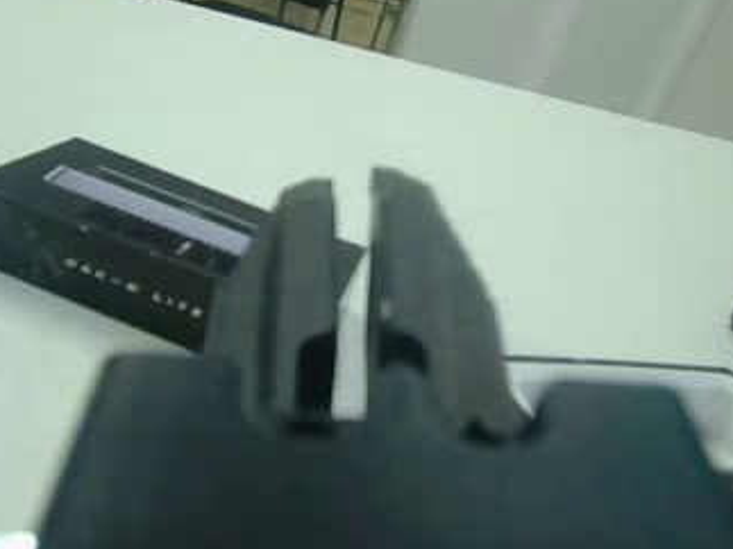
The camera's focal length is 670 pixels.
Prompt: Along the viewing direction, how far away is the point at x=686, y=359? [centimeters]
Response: The point at x=686, y=359 sits about 29cm away.

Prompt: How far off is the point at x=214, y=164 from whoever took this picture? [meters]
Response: 0.31m, roughly.

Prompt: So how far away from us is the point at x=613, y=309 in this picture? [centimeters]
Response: Approximately 31cm.

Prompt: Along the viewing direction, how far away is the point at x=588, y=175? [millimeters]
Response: It's about 505mm away.

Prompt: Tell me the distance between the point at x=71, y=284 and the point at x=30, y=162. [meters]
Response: Roughly 0.04m.

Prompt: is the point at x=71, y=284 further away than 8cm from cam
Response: Yes

